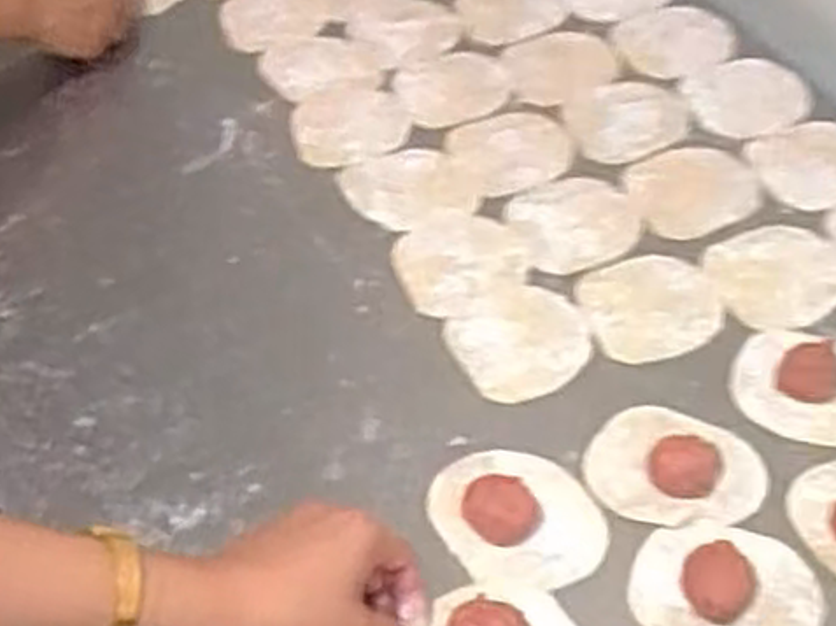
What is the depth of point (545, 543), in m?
0.610
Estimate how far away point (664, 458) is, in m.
0.634
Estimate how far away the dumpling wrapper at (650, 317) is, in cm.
72.3
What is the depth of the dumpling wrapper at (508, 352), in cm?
70.8
